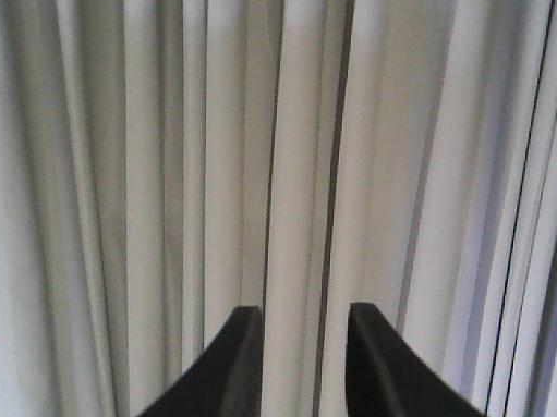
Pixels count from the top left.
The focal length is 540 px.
Depth estimate for the spot at pixel (505, 298), please. Use a full sentence.
The camera depth at the spot at pixel (505, 298) is 37 inches.
I want to know how far the spot at pixel (206, 35) is from the camera. Use a full sentence.
From where the picture was taken, the spot at pixel (206, 35) is about 33 inches away.
Depth estimate for the spot at pixel (505, 321), please. Use a full sentence.
From the lens, the spot at pixel (505, 321) is about 37 inches away.
Say the depth of the spot at pixel (554, 270). Use a full sentence.
The estimated depth of the spot at pixel (554, 270) from the camera is 37 inches.
How far off is the spot at pixel (444, 120) from whoever took this picture? Use a full sentence.
The z-distance from the camera to the spot at pixel (444, 120) is 34 inches.
How far is the spot at pixel (463, 355) from where the picture was taken? Use a full sentence.
Seen from the camera, the spot at pixel (463, 355) lies at a depth of 40 inches.
